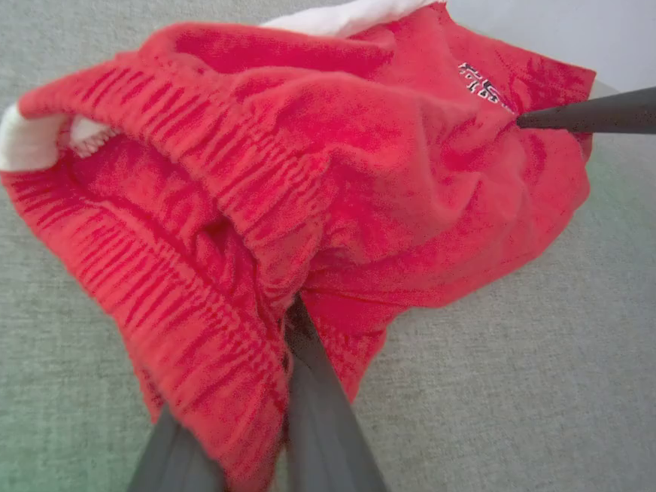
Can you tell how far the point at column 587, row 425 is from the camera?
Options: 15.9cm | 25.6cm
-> 15.9cm
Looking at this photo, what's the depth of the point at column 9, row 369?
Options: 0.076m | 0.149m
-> 0.076m
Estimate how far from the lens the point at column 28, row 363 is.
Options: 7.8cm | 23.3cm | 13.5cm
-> 7.8cm
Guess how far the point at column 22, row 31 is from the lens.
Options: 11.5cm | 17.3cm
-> 11.5cm
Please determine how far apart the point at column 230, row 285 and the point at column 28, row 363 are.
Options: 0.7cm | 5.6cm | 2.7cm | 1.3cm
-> 5.6cm
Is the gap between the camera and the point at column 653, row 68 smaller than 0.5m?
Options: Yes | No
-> No
